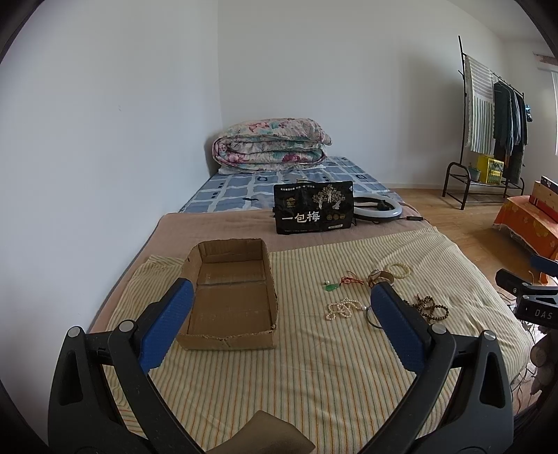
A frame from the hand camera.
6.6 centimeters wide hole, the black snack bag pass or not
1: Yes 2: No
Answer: 2
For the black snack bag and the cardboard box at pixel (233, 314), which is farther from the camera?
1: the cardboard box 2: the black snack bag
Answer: 2
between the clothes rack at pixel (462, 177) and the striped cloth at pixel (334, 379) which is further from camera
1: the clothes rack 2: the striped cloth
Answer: 1
